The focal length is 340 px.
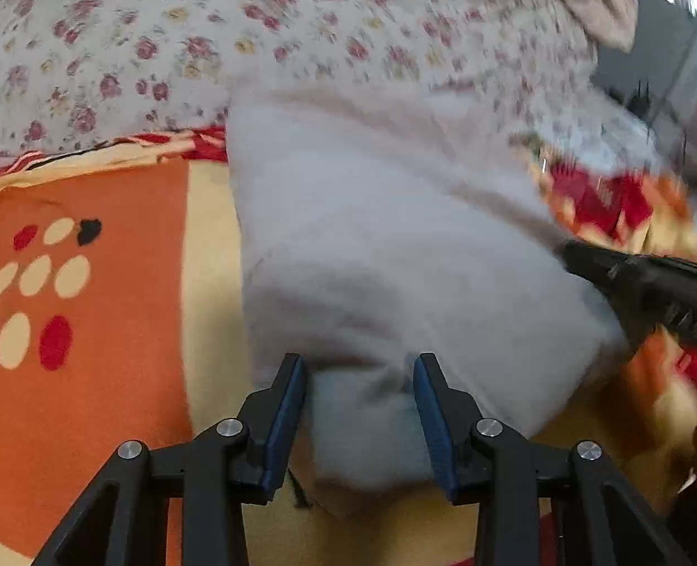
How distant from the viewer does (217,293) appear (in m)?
0.185

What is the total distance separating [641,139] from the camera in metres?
0.449

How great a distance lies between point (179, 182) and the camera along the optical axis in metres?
0.263

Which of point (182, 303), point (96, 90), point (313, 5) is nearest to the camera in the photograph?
point (182, 303)

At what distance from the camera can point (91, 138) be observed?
0.920ft

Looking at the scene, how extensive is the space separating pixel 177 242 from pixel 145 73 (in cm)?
24.1

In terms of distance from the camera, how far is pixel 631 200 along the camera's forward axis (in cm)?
31.7

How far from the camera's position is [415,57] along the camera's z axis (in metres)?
0.384

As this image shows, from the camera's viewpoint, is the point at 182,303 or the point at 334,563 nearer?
the point at 334,563

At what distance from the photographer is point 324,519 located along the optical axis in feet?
0.386

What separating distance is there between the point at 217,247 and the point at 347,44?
31.7 centimetres

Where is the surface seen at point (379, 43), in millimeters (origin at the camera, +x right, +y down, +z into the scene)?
(37, -311, 363)

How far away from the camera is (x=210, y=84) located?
1.020 ft

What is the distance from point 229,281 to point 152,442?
0.103 meters

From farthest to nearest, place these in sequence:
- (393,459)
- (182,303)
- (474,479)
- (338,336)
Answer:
(182,303) > (338,336) > (393,459) > (474,479)

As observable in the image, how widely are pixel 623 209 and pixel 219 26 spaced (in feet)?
1.764

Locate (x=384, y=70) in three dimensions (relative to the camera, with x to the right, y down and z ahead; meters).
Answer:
(0.044, -0.272, 0.375)

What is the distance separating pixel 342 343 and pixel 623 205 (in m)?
0.419

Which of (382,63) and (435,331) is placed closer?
(435,331)

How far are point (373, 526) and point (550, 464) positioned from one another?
89mm

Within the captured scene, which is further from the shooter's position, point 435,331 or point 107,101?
point 107,101

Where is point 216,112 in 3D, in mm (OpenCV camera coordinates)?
(-150, -190, 330)

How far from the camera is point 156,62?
276 millimetres
